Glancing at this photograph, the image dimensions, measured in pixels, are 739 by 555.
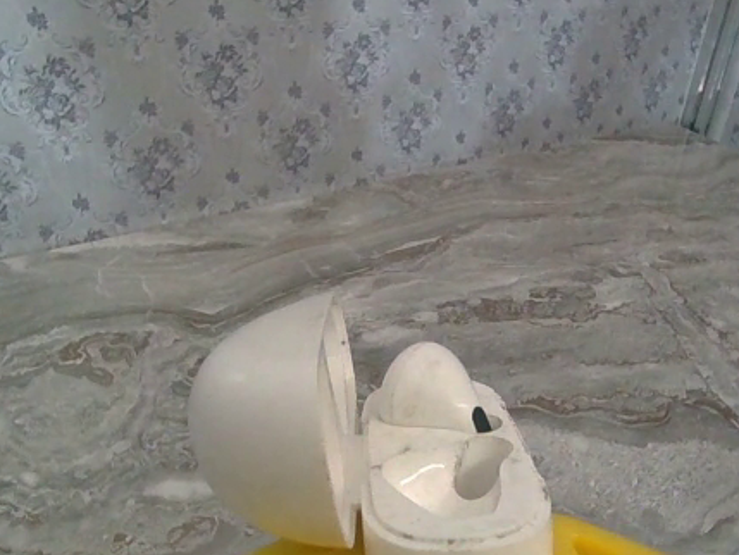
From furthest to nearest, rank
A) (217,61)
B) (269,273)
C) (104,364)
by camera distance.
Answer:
(217,61) → (269,273) → (104,364)

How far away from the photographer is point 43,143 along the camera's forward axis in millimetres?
498

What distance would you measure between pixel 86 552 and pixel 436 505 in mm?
274

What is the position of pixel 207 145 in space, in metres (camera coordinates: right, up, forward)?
(-0.126, 0.104, 0.556)

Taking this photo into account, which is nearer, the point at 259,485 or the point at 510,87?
the point at 259,485

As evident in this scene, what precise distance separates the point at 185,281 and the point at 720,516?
1.168 ft

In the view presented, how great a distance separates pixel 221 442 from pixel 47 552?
0.904ft

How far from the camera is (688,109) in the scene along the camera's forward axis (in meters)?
0.832

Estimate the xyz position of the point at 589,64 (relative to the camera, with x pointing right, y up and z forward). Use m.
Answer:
(0.239, 0.231, 0.717)

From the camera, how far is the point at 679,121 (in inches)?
33.18

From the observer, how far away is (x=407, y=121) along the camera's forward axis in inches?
25.03

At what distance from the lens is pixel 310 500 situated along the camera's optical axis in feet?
0.218

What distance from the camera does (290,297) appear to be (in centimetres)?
45.9

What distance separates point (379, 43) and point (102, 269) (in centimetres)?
29.0

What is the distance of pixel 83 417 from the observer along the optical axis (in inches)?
14.30

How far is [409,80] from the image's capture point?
615 mm

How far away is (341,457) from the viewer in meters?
0.072

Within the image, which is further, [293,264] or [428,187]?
[428,187]

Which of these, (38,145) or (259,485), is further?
(38,145)

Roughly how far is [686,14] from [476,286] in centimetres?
50.8

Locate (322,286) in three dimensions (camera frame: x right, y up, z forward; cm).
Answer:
(-3.1, -0.7, 47.1)

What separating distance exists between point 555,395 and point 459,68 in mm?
368

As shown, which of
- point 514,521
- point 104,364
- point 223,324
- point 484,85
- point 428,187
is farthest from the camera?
point 484,85
